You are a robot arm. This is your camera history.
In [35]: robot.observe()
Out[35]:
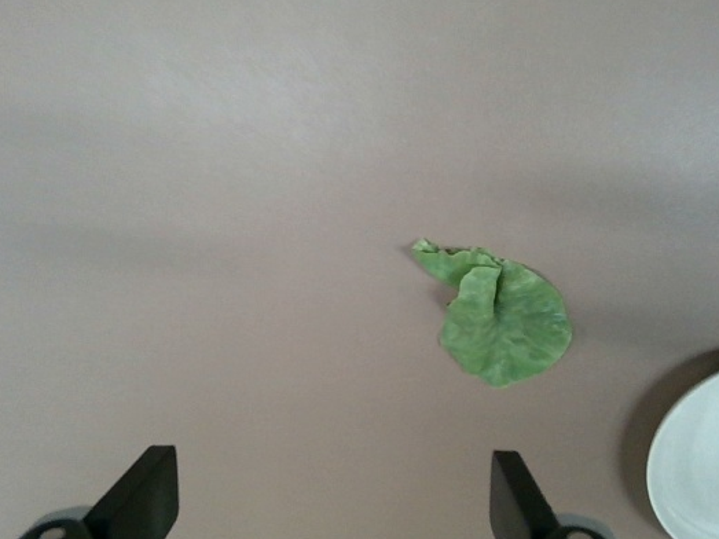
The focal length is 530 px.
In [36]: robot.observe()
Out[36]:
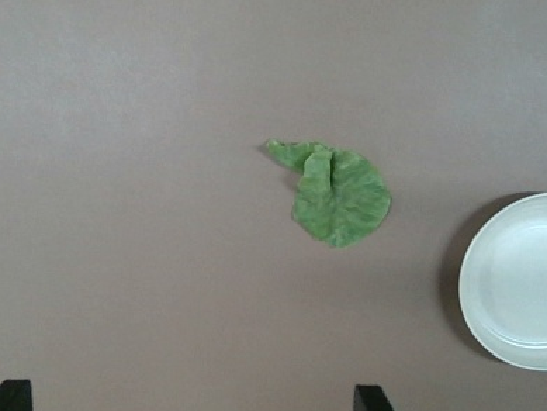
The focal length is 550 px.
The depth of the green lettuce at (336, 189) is 606 millimeters.
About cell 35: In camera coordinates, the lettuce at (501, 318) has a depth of 439 millimeters.
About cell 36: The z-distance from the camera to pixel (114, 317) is 623 millimeters.
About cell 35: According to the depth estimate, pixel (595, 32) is 386 millimeters from the camera.
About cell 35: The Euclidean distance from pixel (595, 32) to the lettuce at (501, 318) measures 227 millimeters.
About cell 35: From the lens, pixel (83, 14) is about 436 millimeters away.
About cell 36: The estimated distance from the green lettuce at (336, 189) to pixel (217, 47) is 202 millimeters.
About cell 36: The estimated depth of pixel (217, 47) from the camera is 588 millimeters.
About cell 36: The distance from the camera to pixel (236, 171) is 607 millimeters.
